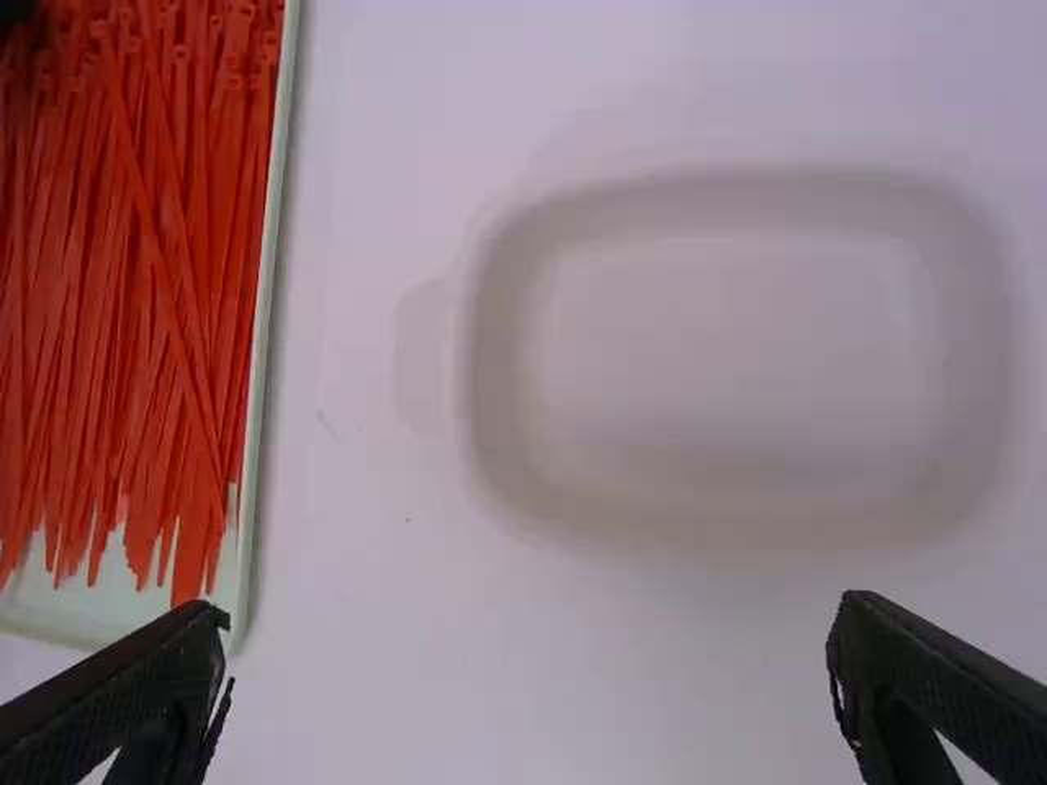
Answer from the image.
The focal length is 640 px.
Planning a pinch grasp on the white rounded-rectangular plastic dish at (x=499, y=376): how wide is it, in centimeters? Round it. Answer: The breadth of the white rounded-rectangular plastic dish at (x=499, y=376) is about 19 cm.
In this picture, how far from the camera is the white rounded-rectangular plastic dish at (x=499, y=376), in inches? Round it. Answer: Looking through the camera, the white rounded-rectangular plastic dish at (x=499, y=376) is about 10 in away.
